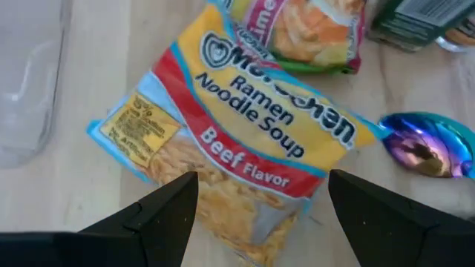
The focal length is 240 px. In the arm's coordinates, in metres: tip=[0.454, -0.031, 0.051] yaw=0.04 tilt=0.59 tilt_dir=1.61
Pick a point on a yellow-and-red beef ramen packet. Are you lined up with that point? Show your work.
Yellow-and-red beef ramen packet: pixel (237, 141)
Where the gripper would land: (259, 179)
Offset right in the picture ≈ -0.010 m
Offset up in the picture ≈ 0.019 m
Picture right, in the arm's axes = (cos(yaw), sin(yaw)) = (cos(0.04), sin(0.04)) = (0.999, 0.040)
Picture up, in the arm's axes = (-sin(yaw), cos(yaw)) = (-0.040, 0.999)
Move = offset right × picture right + offset up × picture up = -0.010 × (0.999, 0.040) + 0.019 × (-0.040, 0.999) = (-0.011, 0.019) m
New position = tip + move = (0.454, -0.031) + (-0.011, 0.019) = (0.443, -0.012) m
Length of the move = √((-0.011)² + 0.019²) = 0.022 m
Lined up (within 0.02 m)? 0.022 ≥ 0.02, so no
